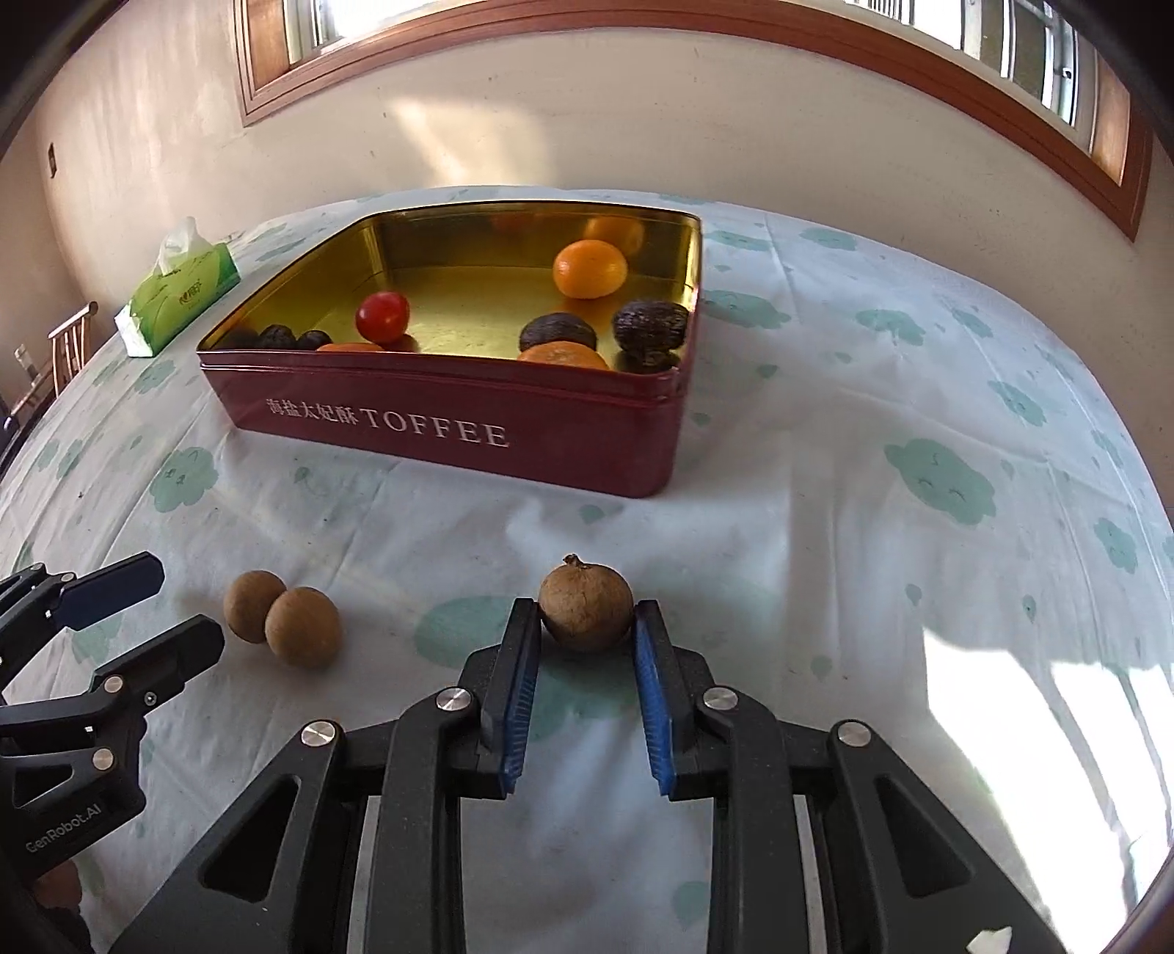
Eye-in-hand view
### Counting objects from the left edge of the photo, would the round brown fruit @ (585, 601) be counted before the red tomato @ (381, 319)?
no

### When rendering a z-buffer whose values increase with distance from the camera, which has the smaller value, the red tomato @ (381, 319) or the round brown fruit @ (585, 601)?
the round brown fruit

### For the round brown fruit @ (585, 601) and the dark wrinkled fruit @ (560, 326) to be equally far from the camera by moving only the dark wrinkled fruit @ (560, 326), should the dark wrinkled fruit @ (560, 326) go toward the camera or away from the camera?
toward the camera

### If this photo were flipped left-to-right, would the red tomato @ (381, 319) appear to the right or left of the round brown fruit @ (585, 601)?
right

